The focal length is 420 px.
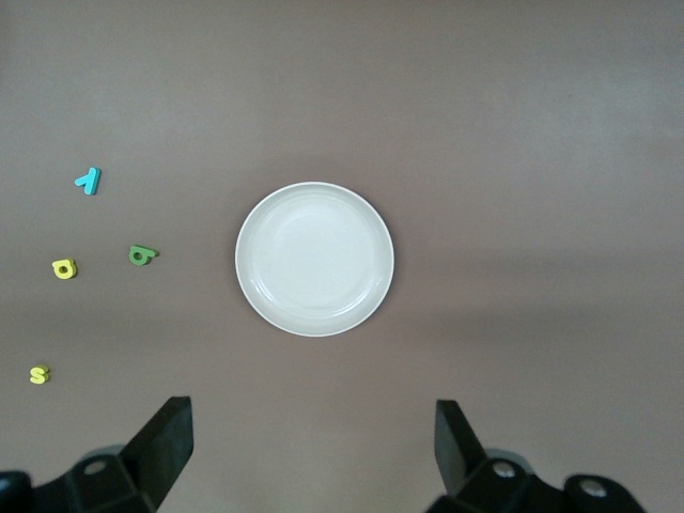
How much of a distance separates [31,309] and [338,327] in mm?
420

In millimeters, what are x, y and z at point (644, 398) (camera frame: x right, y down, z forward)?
(423, 197, 577)

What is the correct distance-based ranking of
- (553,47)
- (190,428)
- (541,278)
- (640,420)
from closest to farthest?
(190,428)
(553,47)
(541,278)
(640,420)

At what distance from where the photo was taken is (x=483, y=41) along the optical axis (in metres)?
0.49

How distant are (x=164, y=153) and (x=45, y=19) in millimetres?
199

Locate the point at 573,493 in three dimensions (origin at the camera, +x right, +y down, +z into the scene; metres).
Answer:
(0.053, 0.054, 0.095)

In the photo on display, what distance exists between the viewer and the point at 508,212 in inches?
20.75

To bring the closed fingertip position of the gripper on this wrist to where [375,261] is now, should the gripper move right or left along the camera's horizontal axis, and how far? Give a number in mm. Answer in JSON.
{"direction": "right", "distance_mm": 50}

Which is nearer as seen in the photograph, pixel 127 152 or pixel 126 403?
pixel 127 152

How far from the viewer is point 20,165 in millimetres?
519

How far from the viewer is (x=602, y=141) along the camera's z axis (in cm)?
50.9

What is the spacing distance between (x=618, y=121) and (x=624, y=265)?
185mm

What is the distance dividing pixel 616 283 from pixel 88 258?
2.301ft

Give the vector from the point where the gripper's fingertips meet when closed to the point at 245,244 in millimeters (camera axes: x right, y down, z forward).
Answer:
(-114, -77, 356)

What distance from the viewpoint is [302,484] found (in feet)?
2.01

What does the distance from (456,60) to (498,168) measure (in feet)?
0.46

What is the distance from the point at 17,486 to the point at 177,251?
1.514ft

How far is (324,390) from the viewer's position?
1.903ft

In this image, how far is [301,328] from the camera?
546 mm

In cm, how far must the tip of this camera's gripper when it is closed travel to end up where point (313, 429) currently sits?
46.9

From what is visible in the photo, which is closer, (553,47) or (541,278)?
(553,47)

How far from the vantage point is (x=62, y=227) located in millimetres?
535

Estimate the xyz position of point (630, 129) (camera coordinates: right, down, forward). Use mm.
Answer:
(352, -159, 506)

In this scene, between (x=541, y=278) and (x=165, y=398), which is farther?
(x=165, y=398)

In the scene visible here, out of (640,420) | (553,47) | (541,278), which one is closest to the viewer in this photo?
(553,47)

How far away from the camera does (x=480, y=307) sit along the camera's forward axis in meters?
0.55

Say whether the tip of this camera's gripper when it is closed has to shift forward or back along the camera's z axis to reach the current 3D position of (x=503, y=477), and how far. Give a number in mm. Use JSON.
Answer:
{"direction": "back", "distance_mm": 64}
